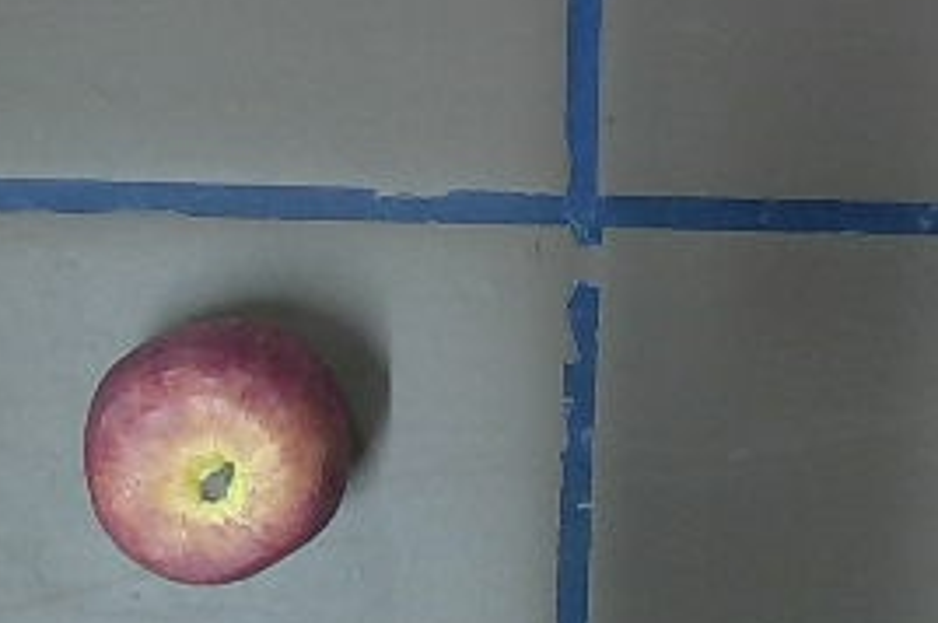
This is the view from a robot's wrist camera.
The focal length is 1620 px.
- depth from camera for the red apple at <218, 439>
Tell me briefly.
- The z-distance from the camera to the red apple at <218, 439> is 0.439 meters.
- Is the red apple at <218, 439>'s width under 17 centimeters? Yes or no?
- yes
